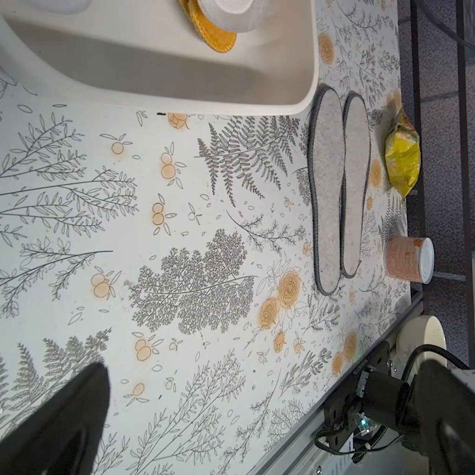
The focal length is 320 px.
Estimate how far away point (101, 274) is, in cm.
22.1
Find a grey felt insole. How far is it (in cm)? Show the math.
Position in the image: (355, 121)
Endpoints: (354, 275), (357, 94)
Span in pixels = sqrt((357 - 354)^2 + (275 - 94)^2) = 181 px
Physical span: about 25.9 cm
Depth = focal length * physical span / span in pixels = 320 * 25.9 / 181 = 45.8 cm
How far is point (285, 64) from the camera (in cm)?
30.4
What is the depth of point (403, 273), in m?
0.558
